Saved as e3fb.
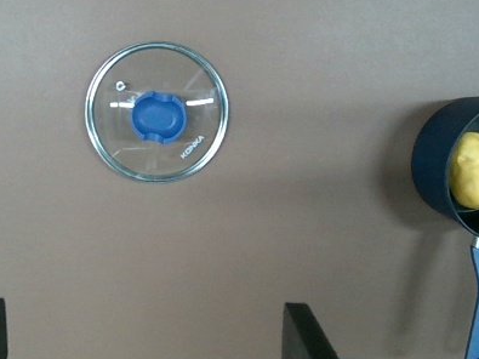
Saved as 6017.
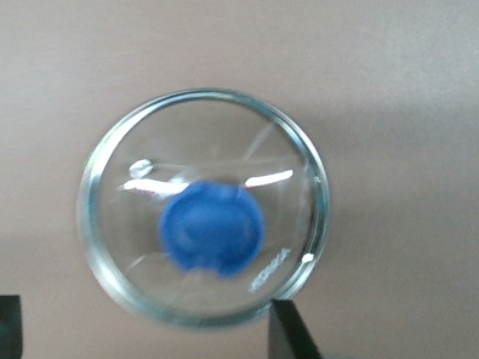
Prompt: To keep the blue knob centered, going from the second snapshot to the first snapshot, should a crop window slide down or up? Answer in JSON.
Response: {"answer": "up"}

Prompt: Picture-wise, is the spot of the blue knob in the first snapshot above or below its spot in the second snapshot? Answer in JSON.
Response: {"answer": "above"}

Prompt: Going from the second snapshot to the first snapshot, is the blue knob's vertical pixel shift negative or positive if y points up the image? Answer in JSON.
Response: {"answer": "positive"}

